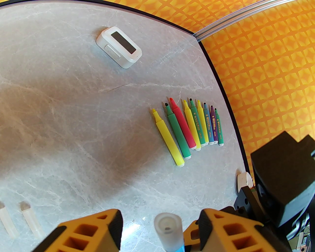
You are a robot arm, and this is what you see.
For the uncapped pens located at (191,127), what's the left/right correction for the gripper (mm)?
Looks like 95 mm to the right.
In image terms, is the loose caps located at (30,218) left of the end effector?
Yes
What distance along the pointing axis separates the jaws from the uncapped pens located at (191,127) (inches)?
10.6 in or so.
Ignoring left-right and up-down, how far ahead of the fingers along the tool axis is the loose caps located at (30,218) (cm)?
Estimated 1.1 cm.
